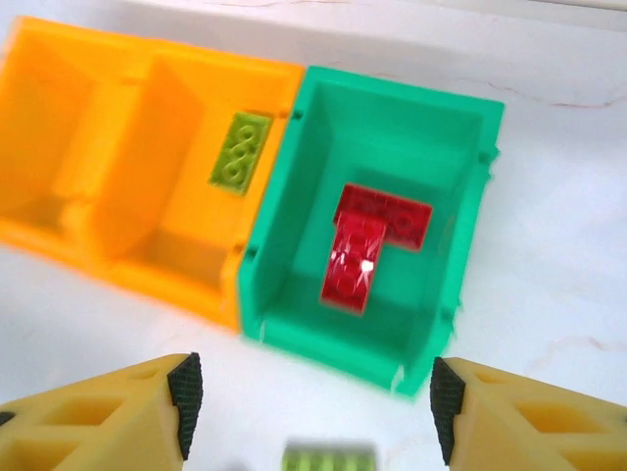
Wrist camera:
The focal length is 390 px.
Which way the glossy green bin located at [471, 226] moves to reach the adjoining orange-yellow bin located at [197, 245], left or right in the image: left.
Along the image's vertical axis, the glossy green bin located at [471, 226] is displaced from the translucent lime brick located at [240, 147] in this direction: down.
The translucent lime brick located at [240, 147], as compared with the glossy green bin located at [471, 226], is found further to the left in the image.
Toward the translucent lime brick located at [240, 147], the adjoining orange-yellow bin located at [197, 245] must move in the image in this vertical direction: up.
